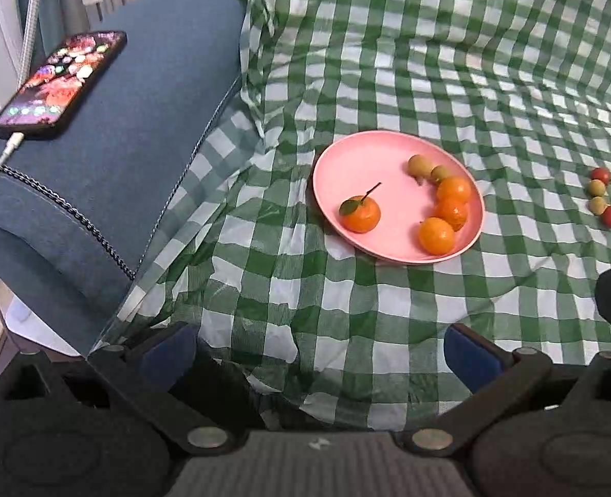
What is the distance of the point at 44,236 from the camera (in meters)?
0.217

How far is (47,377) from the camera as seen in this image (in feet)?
0.234

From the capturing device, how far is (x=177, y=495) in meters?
0.046

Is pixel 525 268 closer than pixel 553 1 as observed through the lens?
Yes

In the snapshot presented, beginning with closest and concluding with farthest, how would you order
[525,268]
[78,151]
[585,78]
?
1. [78,151]
2. [525,268]
3. [585,78]

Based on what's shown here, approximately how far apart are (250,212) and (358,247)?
117 millimetres

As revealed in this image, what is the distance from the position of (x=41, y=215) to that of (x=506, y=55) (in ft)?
2.616

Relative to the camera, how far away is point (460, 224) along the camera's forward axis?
39.2 cm

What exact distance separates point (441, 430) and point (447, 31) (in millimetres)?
717

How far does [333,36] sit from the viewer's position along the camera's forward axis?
60.6cm

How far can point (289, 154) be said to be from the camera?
454 mm

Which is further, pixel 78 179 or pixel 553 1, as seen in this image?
pixel 553 1

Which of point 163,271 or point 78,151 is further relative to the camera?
point 163,271

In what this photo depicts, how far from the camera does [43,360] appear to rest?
0.079 meters

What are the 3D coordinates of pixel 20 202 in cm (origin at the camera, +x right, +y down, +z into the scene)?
(-20.0, -3.0, 21.2)

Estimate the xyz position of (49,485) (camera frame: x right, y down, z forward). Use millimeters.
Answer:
(-40, 37, 41)

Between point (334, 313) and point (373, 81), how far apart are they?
1.353ft

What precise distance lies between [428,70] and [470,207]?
1.106 feet

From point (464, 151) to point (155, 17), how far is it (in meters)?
0.450

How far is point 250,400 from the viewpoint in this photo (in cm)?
30.6

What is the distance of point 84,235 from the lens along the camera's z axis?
9.50 inches

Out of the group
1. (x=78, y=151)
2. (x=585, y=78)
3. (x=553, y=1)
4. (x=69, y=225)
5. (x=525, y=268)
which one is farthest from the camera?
(x=585, y=78)

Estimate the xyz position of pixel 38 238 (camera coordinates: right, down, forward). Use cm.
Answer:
(-18.2, -0.5, 21.4)
